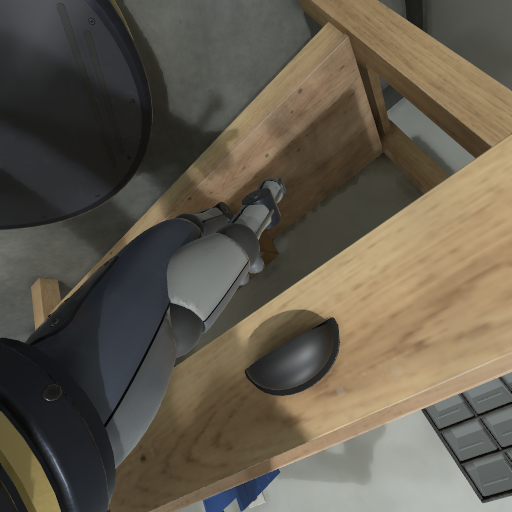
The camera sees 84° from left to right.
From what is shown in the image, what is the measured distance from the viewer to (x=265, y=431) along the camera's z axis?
255mm

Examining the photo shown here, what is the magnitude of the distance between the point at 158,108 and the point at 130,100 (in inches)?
13.04

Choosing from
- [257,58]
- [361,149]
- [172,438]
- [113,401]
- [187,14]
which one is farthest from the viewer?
[361,149]

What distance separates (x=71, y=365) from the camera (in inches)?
2.66

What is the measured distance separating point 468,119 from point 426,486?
1.009 metres

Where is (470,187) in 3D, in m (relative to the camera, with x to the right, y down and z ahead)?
(0.155, -0.050, 0.204)

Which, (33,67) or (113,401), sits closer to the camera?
(113,401)

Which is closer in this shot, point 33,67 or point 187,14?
point 33,67

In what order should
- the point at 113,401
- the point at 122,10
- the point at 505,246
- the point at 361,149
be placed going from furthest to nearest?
the point at 361,149 → the point at 122,10 → the point at 505,246 → the point at 113,401

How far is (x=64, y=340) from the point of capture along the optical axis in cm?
7.3

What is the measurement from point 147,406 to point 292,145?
2.632ft

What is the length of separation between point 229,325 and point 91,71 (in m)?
1.082

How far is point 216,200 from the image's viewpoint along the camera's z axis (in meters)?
0.837

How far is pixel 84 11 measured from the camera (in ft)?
1.249

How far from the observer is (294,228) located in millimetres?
1228

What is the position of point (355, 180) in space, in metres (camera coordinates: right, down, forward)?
(0.395, -0.300, 1.122)

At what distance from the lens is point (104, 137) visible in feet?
1.731

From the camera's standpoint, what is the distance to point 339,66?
643 millimetres

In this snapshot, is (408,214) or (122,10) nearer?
(408,214)

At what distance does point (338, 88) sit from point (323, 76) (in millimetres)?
67

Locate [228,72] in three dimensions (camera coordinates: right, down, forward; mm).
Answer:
(-77, -516, 794)

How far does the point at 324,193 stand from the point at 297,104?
17.54 inches

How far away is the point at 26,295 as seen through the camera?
1.187 metres
